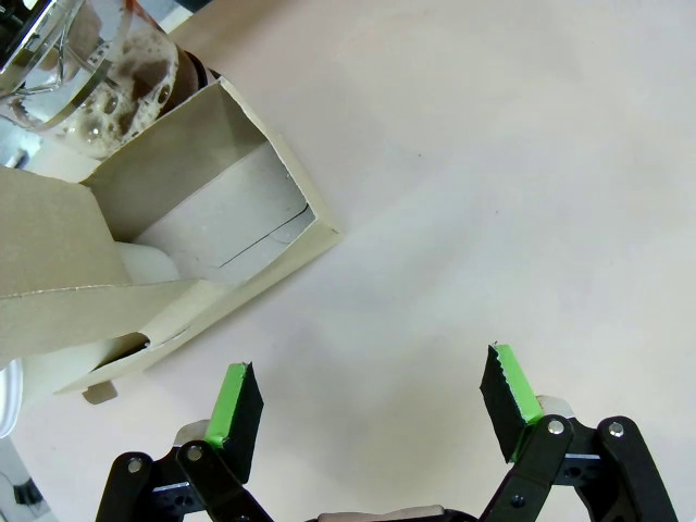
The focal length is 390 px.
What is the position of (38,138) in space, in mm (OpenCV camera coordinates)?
(-308, -128, 292)

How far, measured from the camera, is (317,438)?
24.2 centimetres

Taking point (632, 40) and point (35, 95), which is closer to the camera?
point (35, 95)

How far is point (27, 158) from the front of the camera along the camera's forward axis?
11.62 inches

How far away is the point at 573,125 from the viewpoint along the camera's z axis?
0.227m

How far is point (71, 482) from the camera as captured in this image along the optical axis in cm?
27.2

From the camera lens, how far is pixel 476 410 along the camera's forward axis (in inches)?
8.97

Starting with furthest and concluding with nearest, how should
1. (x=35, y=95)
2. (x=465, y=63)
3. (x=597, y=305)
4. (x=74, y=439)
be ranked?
(x=74, y=439)
(x=465, y=63)
(x=597, y=305)
(x=35, y=95)

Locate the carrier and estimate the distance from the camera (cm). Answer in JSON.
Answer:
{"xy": [207, 234], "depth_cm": 26.0}

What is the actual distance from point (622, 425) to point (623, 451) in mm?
10

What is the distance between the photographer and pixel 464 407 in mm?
229

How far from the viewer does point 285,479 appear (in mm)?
243

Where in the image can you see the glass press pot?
(98,76)

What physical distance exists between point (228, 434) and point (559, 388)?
21.1 centimetres

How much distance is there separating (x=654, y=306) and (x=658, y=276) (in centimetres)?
2.1

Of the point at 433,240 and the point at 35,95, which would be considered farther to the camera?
the point at 433,240

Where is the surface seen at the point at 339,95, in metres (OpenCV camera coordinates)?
(-0.005, -0.117, 0.252)

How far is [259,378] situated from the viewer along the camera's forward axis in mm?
250

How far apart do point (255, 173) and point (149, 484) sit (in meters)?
0.213
